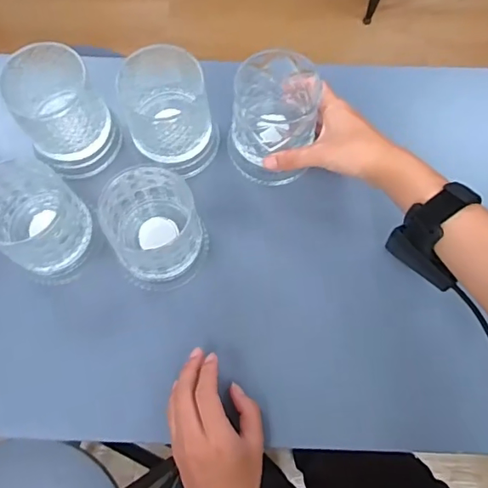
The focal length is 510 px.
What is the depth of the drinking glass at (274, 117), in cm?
48.6
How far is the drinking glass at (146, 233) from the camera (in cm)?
46.5
